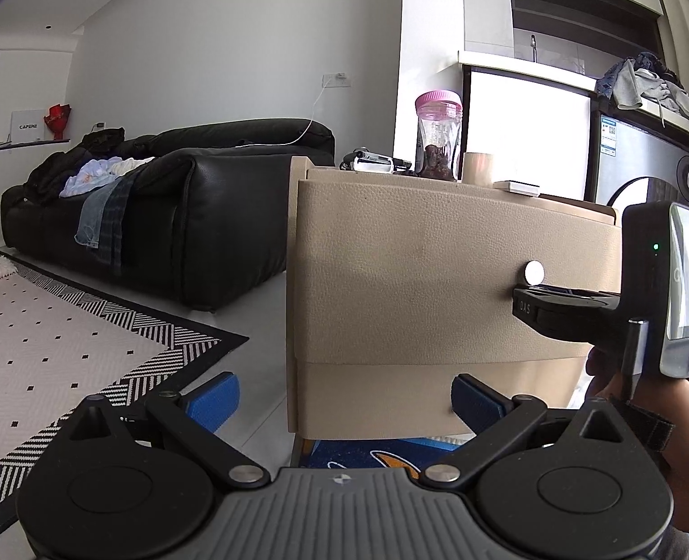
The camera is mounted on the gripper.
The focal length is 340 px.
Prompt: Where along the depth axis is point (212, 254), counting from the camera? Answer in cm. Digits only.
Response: 87.8

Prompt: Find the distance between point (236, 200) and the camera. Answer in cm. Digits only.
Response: 89.9

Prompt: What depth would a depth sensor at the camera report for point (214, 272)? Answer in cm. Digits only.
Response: 90.1

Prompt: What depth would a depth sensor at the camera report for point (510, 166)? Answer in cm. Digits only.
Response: 43.6

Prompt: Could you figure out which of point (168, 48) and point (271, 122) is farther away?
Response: point (168, 48)

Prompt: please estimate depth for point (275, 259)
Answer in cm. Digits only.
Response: 117.8

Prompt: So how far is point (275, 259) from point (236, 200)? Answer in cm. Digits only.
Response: 32.2

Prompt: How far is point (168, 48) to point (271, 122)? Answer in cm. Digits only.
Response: 149.2

